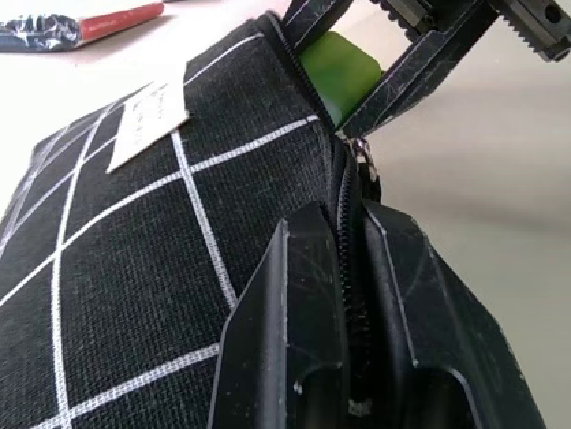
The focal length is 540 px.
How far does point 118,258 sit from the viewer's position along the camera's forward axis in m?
0.126

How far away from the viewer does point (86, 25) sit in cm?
47.4

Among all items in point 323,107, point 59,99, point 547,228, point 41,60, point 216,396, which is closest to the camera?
point 216,396

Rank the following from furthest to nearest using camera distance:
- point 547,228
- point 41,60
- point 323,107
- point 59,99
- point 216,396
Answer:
point 41,60, point 59,99, point 547,228, point 323,107, point 216,396

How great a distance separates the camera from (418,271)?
0.072m

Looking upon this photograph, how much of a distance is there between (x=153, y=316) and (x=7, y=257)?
79 millimetres

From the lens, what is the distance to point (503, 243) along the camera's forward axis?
0.209m

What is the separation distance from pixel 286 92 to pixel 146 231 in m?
0.049

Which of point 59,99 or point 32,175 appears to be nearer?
point 32,175

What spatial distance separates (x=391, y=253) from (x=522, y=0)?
116 mm

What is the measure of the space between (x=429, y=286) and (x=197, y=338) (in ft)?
0.170

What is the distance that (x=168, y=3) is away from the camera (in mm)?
629

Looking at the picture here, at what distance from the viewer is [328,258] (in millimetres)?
74

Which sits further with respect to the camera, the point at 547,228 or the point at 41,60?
the point at 41,60

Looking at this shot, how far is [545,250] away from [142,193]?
15.2 centimetres

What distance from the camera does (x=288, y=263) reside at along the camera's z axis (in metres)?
0.073

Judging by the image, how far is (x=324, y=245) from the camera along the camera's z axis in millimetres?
77

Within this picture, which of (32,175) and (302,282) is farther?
(32,175)

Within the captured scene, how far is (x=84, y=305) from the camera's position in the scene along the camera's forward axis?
0.399ft

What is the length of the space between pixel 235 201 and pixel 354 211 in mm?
36

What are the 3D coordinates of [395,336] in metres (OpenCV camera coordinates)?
(0.013, 0.015, 0.065)

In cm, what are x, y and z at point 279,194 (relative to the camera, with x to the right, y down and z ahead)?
(-0.1, -0.4, 12.0)

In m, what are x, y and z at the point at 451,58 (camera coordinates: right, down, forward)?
(0.051, -0.049, 0.166)
